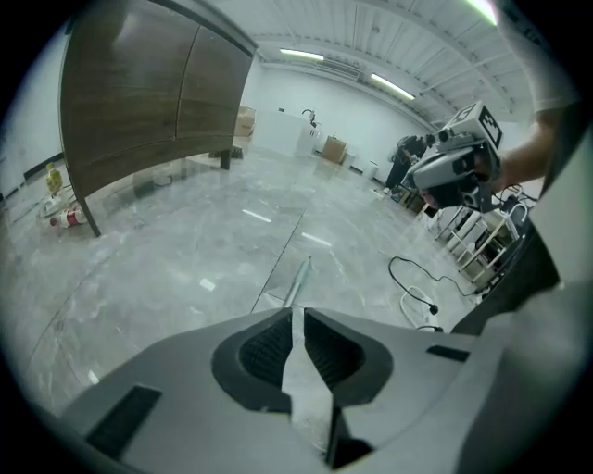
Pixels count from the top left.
(1) Is the handle @ 298,277 or is the surface at 384,189 the farther one from the camera?
Solution: surface at 384,189
(2) Which is closest to the camera between the surface at 392,230 and the surface at 294,360?
Solution: surface at 294,360
(3) Quick one: the surface at 235,192 or the surface at 398,197, which is farther out from the camera?
Solution: surface at 398,197
